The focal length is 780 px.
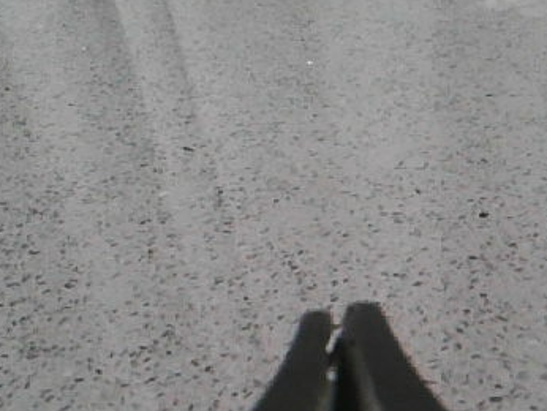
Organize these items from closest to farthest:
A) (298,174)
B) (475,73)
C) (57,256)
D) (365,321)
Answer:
1. (365,321)
2. (57,256)
3. (298,174)
4. (475,73)

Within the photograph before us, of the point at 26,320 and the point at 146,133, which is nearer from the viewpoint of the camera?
the point at 26,320

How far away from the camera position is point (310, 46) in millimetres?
408

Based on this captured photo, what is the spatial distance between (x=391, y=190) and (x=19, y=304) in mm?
130

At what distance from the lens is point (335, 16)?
0.44 metres

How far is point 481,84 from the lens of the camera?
350mm

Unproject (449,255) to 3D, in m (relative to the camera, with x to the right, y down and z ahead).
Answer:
(0.057, 0.016, 0.248)

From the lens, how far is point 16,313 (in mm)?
248

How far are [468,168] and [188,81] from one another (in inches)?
6.14

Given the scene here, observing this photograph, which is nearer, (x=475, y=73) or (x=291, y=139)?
(x=291, y=139)

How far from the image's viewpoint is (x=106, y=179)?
0.31m

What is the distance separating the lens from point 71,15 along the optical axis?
1.586 feet

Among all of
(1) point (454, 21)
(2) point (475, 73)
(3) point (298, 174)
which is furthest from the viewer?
(1) point (454, 21)

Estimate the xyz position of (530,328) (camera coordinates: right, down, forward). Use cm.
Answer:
(7.2, 3.4, 21.7)

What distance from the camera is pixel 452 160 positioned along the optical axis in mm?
297

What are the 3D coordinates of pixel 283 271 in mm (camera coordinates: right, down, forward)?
(3, 21, 251)

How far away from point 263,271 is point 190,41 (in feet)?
0.70

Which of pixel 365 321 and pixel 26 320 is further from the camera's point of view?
pixel 26 320

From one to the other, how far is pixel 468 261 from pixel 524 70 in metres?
0.15

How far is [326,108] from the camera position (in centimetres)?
34.5

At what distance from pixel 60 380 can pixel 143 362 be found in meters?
0.02

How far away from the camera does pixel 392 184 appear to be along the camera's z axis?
28.7 cm

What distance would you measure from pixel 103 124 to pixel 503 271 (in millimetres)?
194
